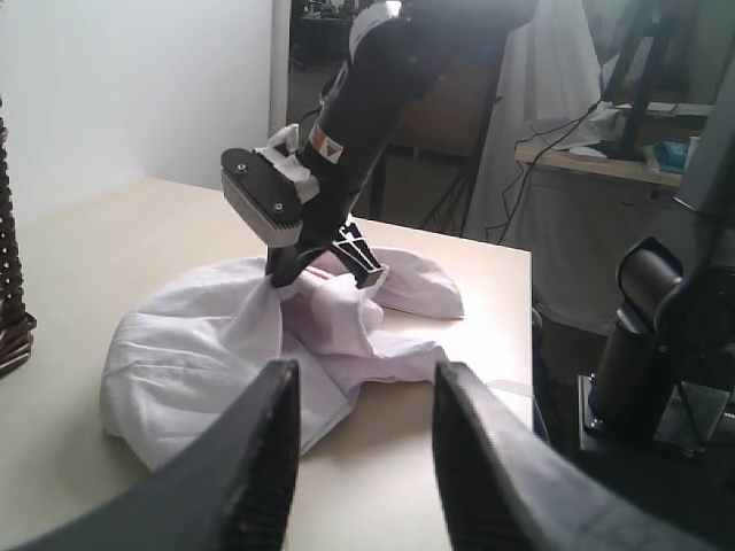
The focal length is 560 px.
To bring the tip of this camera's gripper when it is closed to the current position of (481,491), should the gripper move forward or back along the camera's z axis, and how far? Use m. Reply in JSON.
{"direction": "back", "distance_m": 0.028}

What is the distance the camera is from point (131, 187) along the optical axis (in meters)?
0.96

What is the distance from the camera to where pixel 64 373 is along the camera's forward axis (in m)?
0.51

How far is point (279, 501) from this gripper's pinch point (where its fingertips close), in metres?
0.03

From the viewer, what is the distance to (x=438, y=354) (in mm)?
512

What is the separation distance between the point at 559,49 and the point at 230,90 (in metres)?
1.32

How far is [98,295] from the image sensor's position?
63.0 centimetres

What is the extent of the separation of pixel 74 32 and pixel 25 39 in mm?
84

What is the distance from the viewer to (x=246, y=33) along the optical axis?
125.0 centimetres

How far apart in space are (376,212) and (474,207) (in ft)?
2.18

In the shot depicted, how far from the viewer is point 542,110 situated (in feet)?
6.88

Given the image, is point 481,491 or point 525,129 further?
point 525,129

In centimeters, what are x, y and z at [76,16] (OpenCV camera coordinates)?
(-38.9, -31.3, 76.9)

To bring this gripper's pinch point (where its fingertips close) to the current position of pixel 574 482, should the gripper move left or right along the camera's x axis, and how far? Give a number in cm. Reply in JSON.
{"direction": "right", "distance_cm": 2.5}

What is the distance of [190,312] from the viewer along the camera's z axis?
0.47 meters

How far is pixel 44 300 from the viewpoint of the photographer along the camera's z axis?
0.61 meters

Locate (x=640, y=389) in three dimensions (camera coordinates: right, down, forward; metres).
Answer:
(0.213, 0.109, 0.443)

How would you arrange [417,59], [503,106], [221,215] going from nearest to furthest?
[417,59]
[221,215]
[503,106]

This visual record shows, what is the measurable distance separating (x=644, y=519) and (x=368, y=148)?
0.36 meters

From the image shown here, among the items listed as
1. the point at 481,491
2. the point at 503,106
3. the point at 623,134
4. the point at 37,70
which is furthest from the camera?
the point at 503,106

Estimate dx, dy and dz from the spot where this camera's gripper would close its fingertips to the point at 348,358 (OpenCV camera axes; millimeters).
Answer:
(-17, 67, 391)

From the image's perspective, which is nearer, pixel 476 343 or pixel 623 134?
pixel 476 343

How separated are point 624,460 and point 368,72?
1.139ft

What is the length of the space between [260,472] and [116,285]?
624 millimetres

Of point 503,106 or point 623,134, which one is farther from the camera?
point 503,106

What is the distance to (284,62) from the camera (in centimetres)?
144.5

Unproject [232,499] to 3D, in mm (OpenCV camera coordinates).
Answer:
(-17, 33, 74)
